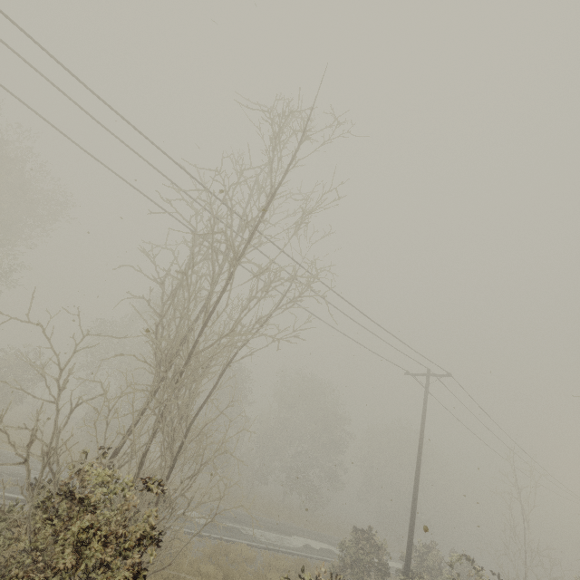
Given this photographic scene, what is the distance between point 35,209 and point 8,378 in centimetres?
1365

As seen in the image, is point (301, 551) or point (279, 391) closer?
point (301, 551)

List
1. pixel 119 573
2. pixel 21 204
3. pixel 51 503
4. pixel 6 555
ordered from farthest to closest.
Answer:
pixel 21 204, pixel 6 555, pixel 51 503, pixel 119 573

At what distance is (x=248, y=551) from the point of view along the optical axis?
15.7m

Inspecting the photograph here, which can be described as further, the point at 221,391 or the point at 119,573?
the point at 221,391

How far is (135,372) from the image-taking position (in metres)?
24.6

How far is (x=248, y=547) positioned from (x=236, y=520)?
538 cm

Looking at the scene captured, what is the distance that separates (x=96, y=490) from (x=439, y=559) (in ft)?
71.9

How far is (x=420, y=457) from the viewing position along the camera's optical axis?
1593cm

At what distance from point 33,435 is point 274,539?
1939 cm

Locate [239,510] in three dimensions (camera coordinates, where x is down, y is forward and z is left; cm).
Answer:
(1912, 2512, 436)

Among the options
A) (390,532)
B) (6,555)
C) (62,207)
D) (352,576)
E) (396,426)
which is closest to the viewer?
(6,555)

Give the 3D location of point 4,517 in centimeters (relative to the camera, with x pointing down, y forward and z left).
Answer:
(532, 677, 665)

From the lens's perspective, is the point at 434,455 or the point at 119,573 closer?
the point at 119,573

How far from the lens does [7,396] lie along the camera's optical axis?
21641 mm

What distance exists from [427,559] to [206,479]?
72.8ft

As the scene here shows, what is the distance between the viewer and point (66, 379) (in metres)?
7.43

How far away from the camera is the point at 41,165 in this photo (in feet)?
77.0
